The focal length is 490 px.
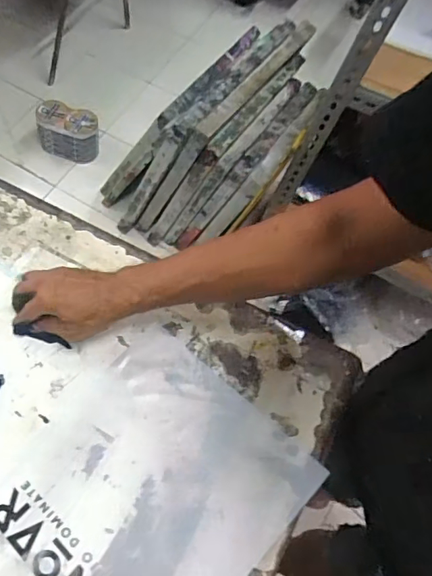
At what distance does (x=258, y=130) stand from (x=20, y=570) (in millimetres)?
1046

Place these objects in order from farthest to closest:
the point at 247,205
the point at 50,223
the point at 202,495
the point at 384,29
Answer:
the point at 247,205
the point at 384,29
the point at 50,223
the point at 202,495

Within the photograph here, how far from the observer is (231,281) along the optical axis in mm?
497

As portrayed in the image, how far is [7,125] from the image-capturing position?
5.362ft

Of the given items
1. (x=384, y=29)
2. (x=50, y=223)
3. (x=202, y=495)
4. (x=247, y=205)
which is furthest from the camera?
(x=247, y=205)

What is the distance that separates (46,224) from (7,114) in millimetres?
1260

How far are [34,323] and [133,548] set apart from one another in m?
0.260

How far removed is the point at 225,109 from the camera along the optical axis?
111.7 centimetres

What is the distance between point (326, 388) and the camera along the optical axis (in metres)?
0.590

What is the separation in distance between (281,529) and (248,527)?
0.033 metres

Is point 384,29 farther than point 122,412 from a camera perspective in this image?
Yes

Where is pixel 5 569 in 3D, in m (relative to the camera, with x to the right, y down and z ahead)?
(-0.210, 0.282, 0.434)

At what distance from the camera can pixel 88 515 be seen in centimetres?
47.6

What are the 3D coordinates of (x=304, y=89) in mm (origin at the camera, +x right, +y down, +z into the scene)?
(186, -472, 1283)

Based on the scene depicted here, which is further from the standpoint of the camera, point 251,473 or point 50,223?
point 50,223

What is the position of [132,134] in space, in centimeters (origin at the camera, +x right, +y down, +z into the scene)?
(-34.3, -58.7, 187.6)

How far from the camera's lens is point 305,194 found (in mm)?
1169

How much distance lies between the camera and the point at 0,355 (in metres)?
0.527

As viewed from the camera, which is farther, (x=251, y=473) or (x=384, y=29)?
(x=384, y=29)

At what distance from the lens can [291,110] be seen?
1.255m

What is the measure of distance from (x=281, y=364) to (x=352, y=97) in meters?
0.527

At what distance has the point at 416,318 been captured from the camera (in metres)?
1.448

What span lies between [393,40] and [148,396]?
68.7 centimetres
